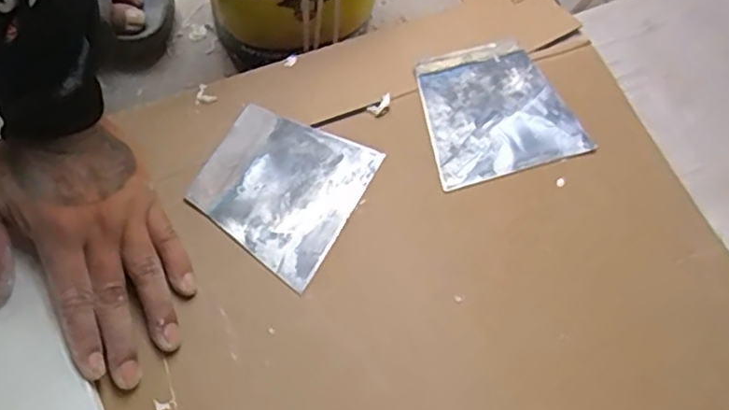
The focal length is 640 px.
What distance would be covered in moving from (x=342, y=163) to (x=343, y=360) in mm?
131

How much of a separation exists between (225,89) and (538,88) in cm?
22.7

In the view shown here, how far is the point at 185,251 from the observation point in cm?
39.7

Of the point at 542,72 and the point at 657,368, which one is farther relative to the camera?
the point at 542,72

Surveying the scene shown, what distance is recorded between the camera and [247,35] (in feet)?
1.860

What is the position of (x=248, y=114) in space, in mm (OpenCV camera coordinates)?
(-82, -63, 437)

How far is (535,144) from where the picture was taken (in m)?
0.462

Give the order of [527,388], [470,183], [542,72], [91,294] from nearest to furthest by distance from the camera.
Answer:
[91,294] → [527,388] → [470,183] → [542,72]

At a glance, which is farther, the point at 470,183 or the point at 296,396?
the point at 470,183

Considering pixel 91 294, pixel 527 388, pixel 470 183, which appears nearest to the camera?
pixel 91 294

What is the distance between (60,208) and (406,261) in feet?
0.712

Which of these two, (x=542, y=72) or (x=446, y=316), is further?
(x=542, y=72)

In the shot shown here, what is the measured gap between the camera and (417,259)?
0.423 metres

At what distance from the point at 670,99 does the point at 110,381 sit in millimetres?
436

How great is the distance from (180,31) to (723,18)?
47.1 centimetres

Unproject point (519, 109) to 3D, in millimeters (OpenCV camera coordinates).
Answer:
(109, -69, 475)

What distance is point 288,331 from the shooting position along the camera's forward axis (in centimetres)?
39.7

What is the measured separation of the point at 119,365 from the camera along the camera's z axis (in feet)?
1.181

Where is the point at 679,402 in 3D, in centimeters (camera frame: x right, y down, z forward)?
(18.4, 11.7, 40.9)

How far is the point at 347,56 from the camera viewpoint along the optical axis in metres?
0.484

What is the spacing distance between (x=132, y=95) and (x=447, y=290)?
36.7 cm

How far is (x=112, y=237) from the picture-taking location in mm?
371

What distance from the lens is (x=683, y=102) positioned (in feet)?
1.627
